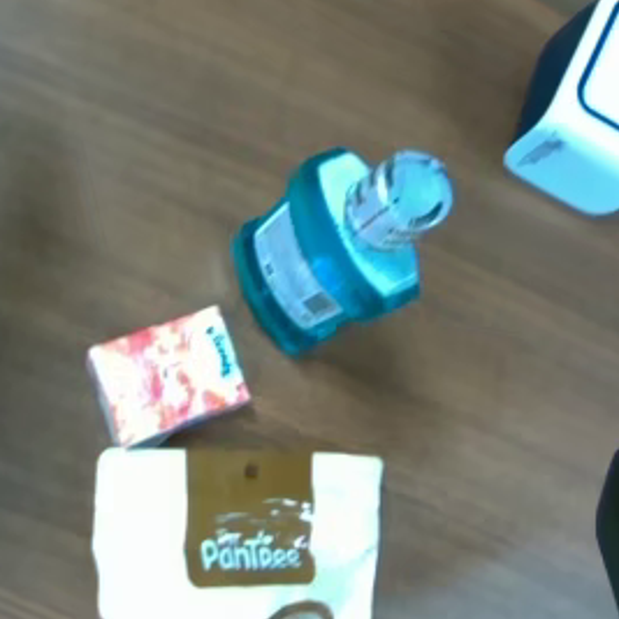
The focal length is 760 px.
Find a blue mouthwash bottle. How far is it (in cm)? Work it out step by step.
Pixel: (325, 251)
Edge pixels: (309, 158), (382, 313)
Apparent size = √((382 − 309)² + (313 − 158)²) = 171 px
Physical size ≈ 7.3 cm
Distance = focal length × physical size / apparent size = 760 × 7.3 / 171 = 32.4 cm
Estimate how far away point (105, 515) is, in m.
0.36
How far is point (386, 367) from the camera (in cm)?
44.7
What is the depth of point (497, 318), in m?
0.48
